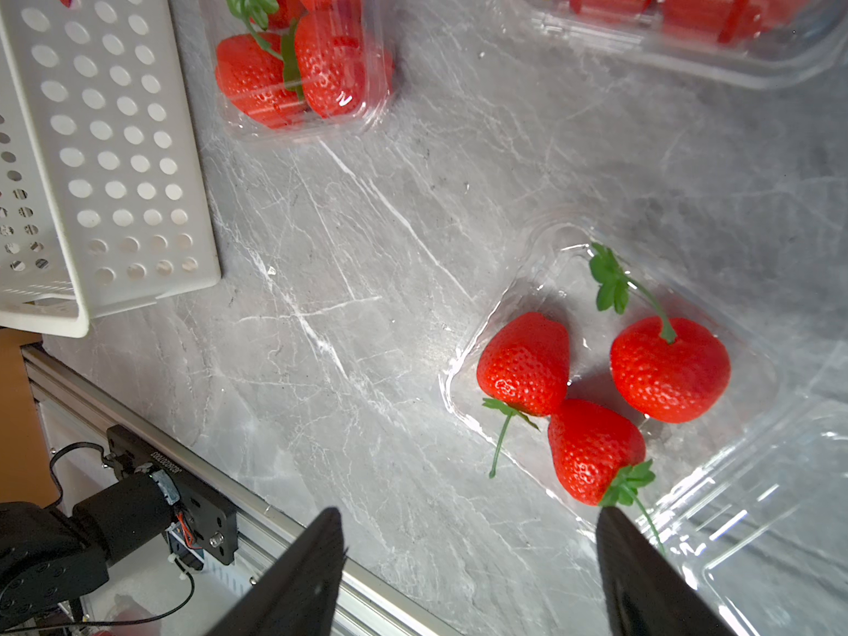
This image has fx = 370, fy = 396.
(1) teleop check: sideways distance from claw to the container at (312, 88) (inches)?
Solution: 2.7 inches to the left to line up with the container at (312, 88).
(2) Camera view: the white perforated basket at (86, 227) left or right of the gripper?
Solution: I'd say left.
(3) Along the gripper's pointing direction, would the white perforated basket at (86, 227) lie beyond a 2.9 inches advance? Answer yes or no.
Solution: yes
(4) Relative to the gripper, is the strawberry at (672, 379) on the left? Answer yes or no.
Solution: no
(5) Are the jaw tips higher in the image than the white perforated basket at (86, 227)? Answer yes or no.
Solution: No.
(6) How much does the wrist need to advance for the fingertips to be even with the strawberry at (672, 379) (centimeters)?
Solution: I'd say 4.6 centimeters.
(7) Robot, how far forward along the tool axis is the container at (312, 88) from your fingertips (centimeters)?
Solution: Approximately 11.8 centimeters.
